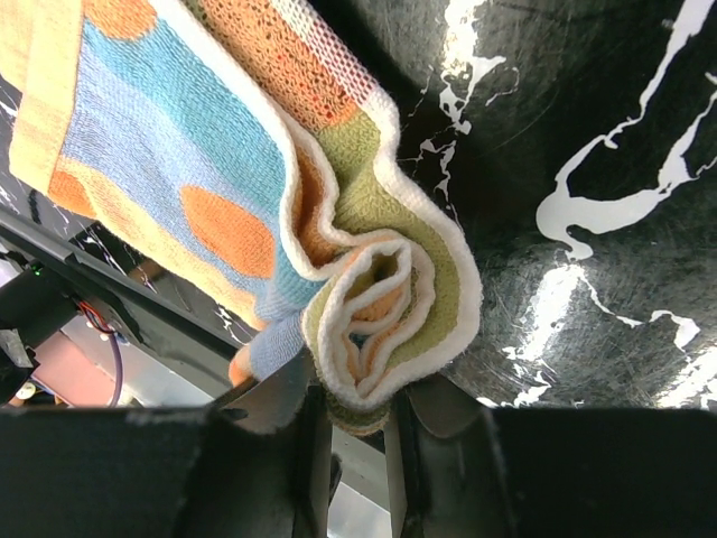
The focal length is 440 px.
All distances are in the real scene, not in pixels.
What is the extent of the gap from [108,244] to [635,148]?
31.5 cm

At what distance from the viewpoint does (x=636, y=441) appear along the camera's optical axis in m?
0.032

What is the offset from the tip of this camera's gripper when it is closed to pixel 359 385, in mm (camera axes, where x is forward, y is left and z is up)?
(-43, -1, -8)

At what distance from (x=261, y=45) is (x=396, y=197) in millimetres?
48

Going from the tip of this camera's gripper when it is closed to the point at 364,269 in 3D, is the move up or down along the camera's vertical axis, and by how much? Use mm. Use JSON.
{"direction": "up", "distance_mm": 20}

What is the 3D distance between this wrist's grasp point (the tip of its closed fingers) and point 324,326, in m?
0.049

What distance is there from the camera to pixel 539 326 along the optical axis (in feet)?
0.423

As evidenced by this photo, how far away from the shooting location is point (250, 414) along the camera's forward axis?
7.4 centimetres

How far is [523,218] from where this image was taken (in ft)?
0.350

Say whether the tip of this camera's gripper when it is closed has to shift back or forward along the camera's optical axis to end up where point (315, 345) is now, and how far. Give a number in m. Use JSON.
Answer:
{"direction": "back", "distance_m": 0.047}

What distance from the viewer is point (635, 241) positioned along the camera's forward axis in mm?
95

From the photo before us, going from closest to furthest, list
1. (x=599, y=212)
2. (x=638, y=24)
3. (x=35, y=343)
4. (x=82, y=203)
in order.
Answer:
(x=638, y=24)
(x=599, y=212)
(x=82, y=203)
(x=35, y=343)

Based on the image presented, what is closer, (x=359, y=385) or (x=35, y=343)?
(x=359, y=385)

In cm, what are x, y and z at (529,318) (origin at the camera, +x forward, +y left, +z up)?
(12.9, -4.9, -1.3)

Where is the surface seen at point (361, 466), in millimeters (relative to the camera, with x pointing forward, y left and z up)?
(324, 1, -143)

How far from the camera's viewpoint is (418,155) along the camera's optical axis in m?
0.111

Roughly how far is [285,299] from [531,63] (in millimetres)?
91

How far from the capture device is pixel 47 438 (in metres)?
0.033

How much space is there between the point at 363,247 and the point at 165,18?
74mm

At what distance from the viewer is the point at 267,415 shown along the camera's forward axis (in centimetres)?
7.4

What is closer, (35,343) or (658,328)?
(658,328)

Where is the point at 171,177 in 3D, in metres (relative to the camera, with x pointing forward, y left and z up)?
(0.151, 0.066, 0.033)

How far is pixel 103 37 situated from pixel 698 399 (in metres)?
0.191

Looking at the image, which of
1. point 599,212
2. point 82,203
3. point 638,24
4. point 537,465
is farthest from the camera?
point 82,203

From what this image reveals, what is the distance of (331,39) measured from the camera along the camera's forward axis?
0.309 feet

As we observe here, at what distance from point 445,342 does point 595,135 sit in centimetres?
5.4

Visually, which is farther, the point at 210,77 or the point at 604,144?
the point at 210,77
